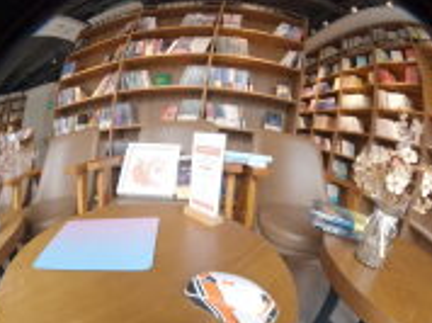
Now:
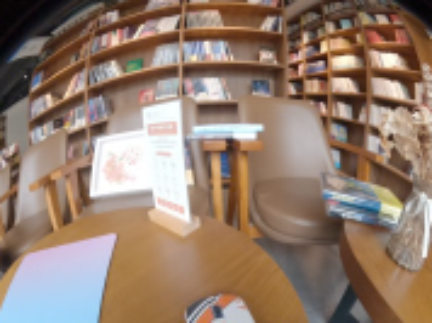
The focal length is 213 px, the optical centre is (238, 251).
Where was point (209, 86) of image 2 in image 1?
[228, 112]
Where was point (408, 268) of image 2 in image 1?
[369, 265]
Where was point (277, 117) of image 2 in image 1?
[285, 152]
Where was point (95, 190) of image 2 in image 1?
[122, 188]
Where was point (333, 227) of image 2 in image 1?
[318, 241]
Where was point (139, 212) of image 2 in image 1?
[173, 207]
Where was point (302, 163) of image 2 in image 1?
[300, 193]
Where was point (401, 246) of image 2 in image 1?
[364, 249]
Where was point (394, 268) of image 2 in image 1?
[358, 264]
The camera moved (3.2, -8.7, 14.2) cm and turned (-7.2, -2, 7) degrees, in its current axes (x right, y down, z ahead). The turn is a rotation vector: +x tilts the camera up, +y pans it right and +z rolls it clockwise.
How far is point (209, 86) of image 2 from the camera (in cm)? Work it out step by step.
Match in image 1: (228, 112)
Lens distortion: too large to triangulate
Depth by eye ~ 128.5 cm
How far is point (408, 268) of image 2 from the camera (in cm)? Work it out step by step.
Match in image 1: (369, 265)
Lens distortion: too large to triangulate
Depth by eye ~ 27.2 cm
